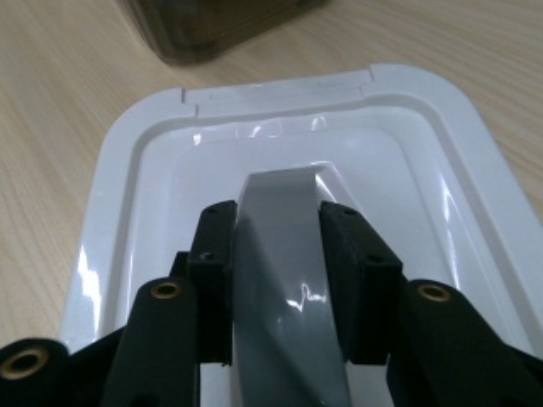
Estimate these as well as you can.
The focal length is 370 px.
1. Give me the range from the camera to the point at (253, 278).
0.084 m
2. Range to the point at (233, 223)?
0.090 m
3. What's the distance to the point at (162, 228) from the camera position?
0.155 m
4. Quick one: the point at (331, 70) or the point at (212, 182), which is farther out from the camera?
the point at (331, 70)
